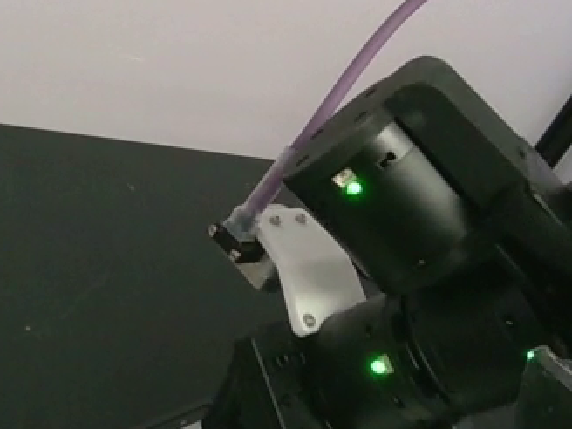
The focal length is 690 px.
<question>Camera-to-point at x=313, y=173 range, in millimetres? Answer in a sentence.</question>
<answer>The camera sees the point at x=313, y=173 at a depth of 228 mm.</answer>
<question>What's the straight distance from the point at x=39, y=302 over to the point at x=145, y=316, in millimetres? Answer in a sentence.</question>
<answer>Between the point at x=39, y=302 and the point at x=145, y=316, the distance is 80 mm.</answer>
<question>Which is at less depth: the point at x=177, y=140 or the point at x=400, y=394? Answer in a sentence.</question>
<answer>For the point at x=177, y=140 versus the point at x=400, y=394, closer to the camera is the point at x=400, y=394.</answer>
